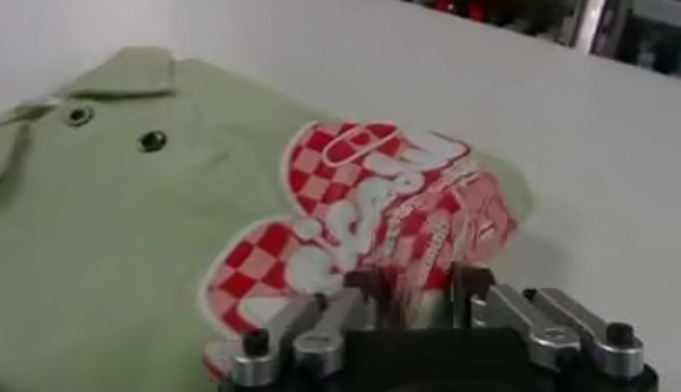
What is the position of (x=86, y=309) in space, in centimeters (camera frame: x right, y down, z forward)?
(-9.7, 4.3, 23.0)

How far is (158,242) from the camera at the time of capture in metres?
0.26

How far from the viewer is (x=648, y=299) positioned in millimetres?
261

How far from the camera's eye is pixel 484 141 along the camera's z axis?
1.203 feet

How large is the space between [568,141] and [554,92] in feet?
0.23

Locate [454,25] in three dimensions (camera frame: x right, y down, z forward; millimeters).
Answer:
(111, -166, 524)

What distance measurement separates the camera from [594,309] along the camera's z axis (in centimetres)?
25.7

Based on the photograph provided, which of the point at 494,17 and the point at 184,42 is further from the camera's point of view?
the point at 494,17

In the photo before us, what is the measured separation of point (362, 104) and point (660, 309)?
9.24 inches

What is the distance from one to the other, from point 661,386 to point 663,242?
98 mm

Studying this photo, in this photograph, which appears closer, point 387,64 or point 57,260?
point 57,260

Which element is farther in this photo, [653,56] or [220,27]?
[653,56]

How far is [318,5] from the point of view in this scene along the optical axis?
55.1 cm

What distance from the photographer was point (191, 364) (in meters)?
0.22

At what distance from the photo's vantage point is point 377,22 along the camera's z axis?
52.1cm

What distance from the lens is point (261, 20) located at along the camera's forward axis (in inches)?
20.29

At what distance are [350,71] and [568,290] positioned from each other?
0.25m

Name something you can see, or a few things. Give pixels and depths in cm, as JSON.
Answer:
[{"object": "shirt", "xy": [82, 232], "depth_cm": 26.6}]
